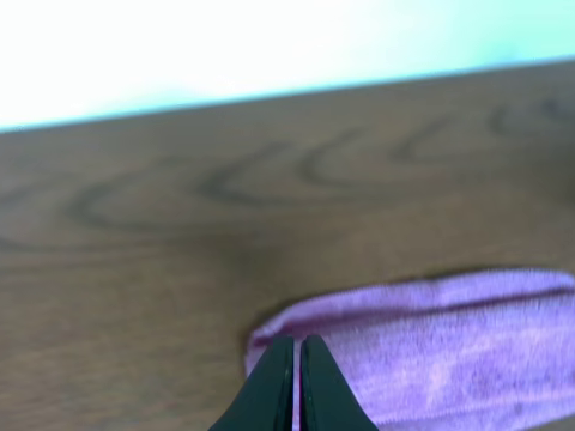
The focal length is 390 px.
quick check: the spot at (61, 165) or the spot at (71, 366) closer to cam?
the spot at (71, 366)
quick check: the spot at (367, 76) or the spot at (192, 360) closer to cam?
the spot at (192, 360)
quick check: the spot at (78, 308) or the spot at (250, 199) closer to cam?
the spot at (78, 308)
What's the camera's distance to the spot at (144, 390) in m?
0.267 meters
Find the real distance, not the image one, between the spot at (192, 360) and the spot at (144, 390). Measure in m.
0.036 meters
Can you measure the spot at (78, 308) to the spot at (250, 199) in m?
0.161 meters
